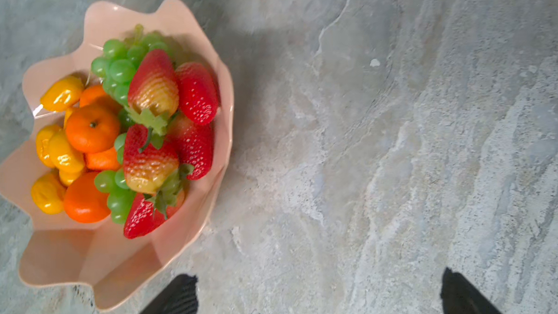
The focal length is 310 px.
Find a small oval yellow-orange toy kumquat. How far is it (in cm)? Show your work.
Pixel: (47, 192)
Opposite edges: (38, 179), (62, 211)
Size in pixels = √((62 - 38)² + (211 - 179)²) = 40 px
Actual size ≈ 3.7 cm
Depth = focal length · actual size / size in pixels = 310 · 3.7 / 40 = 28.7 cm
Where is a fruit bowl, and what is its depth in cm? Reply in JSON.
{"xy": [75, 252], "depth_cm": 28.7}
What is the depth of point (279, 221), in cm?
27.9
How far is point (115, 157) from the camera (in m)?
0.301
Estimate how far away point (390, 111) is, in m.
0.272
